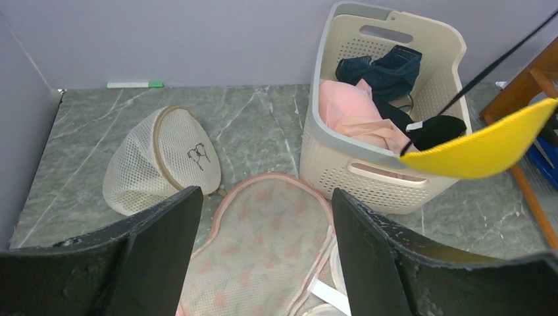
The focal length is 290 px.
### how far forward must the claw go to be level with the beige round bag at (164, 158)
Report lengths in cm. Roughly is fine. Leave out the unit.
18

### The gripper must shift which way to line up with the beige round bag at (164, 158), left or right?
left

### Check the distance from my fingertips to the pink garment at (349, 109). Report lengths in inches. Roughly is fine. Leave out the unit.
15

